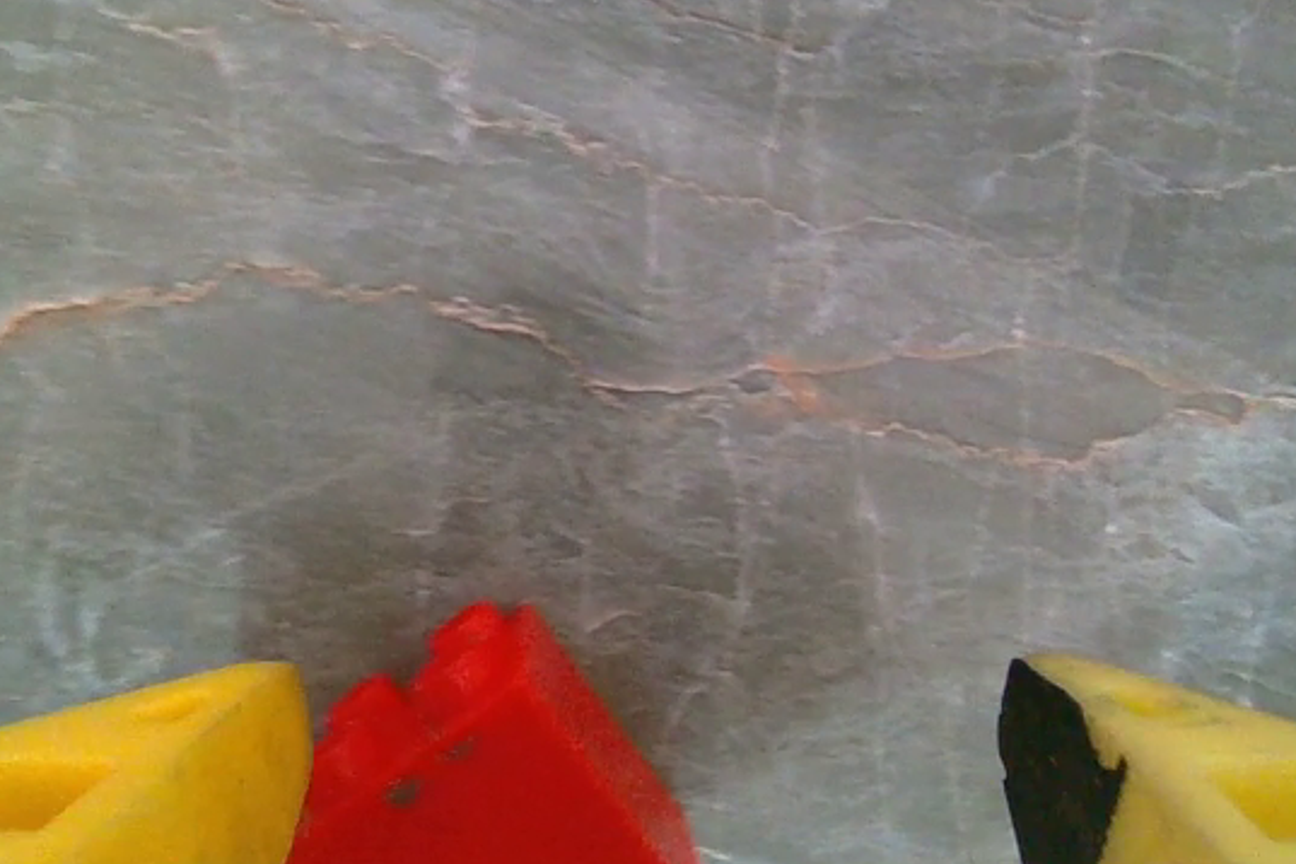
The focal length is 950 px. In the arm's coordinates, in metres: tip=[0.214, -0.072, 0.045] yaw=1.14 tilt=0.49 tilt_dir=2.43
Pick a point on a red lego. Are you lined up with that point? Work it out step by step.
Red lego: pixel (483, 802)
Where the gripper would land: (605, 614)
Error right in the image ≈ -0.016 m
Error up in the image ≈ -0.013 m
Image right, in the arm's axes = (cos(yaw), sin(yaw)) = (cos(1.14), sin(1.14)) = (0.418, 0.909)
Image up, in the arm's axes = (-sin(yaw), cos(yaw)) = (-0.909, 0.418)
Move = error right × image right + error up × image up = -0.016 × (0.418, 0.909) + (-0.013) × (-0.909, 0.418) = (0.005, -0.020) m
Target = tip + move = (0.214, -0.072) + (0.005, -0.020) = (0.219, -0.092) m
Distance to move = √(0.005² + (-0.020)²) = 0.021 m
Lined up (within 0.02 m)? 0.021 ≥ 0.02, so no
